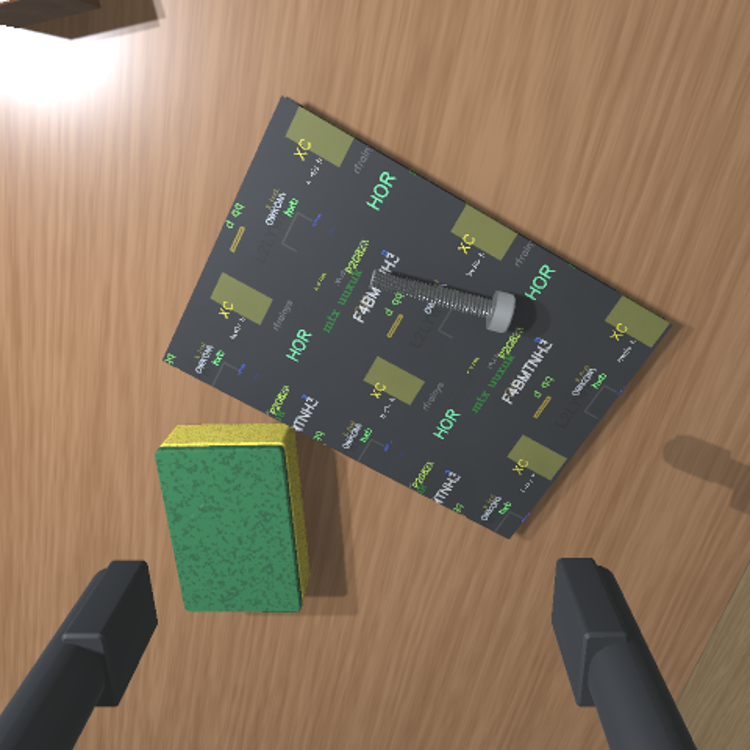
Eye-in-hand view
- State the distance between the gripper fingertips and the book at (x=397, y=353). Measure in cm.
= 21.6
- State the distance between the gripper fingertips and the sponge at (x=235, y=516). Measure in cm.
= 23.9
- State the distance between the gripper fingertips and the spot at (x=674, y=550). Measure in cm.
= 31.4
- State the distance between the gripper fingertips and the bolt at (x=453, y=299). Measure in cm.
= 20.2
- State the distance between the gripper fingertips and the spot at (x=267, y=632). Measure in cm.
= 32.7
